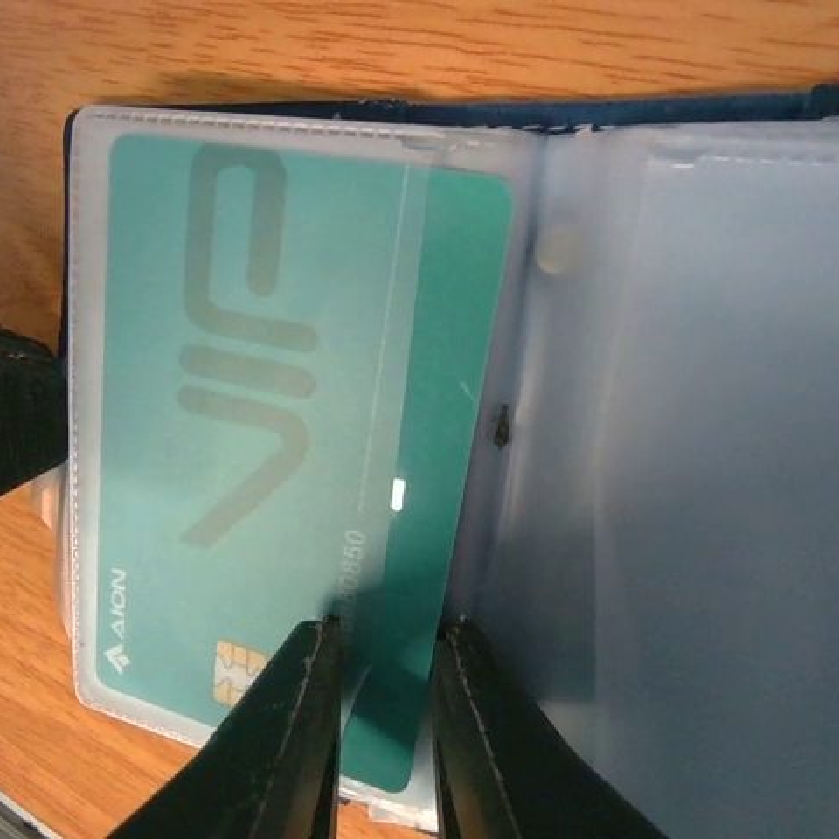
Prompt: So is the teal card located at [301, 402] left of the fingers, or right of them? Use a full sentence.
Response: Relative to my fingers, the teal card located at [301, 402] is on my left.

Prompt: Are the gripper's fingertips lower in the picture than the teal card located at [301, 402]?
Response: Yes.

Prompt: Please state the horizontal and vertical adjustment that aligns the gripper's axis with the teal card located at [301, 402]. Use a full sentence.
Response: The alignment correction needed for the teal card located at [301, 402] in the gripper frame is 11 mm to the left and 35 mm up.

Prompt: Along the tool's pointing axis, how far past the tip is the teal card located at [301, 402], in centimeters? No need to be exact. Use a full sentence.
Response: The teal card located at [301, 402] lies ahead of the gripper tips, along the gripper axis, by 1 centimeter.

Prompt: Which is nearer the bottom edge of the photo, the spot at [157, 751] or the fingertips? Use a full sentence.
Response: The spot at [157, 751] is nearer the bottom of the photo than the fingertips.

